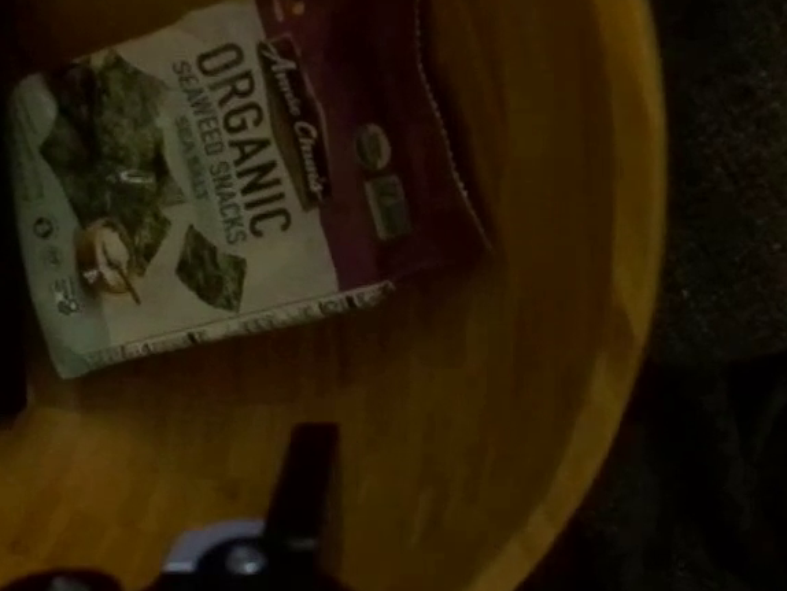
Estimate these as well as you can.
From this photo, how wide is the seaweed snack packet, in centimetres? Just the number. Answer: 8.8
The length of the seaweed snack packet is what, in centimetres? Just the number. Answer: 12.6
How far from the camera would you say the seaweed snack packet is, in centimetres? Just the number. Answer: 27.9
